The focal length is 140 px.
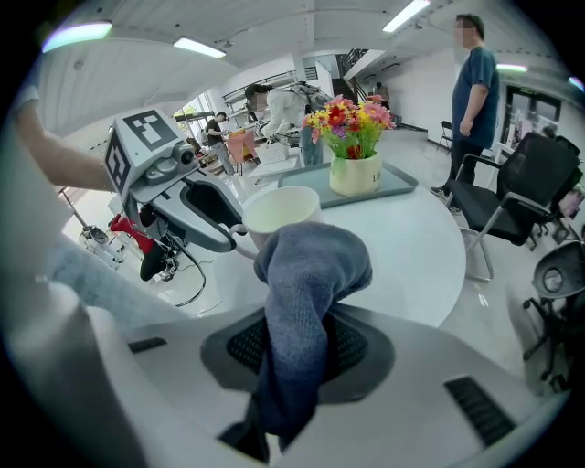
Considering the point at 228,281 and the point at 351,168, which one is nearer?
the point at 228,281

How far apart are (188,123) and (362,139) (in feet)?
21.65

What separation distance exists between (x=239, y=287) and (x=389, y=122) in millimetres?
352

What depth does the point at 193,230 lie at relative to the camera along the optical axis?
12.2 cm

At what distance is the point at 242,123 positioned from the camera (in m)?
3.00

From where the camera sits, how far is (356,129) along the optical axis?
19.2 cm

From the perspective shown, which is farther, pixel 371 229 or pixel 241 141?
pixel 241 141

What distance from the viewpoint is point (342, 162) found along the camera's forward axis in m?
0.24

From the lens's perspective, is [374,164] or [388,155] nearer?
[374,164]

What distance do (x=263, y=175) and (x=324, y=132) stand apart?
1226 millimetres

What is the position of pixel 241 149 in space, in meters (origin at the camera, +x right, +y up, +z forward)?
(-1.116, 1.686, 2.457)

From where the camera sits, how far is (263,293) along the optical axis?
0.17 metres

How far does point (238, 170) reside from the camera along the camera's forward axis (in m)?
2.99

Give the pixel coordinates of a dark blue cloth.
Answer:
(309,265)

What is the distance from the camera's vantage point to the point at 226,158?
8.976ft

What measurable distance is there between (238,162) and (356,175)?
3.13m

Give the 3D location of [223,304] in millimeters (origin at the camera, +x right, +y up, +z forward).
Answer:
(-103, -102, 168)

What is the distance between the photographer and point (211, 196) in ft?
0.55
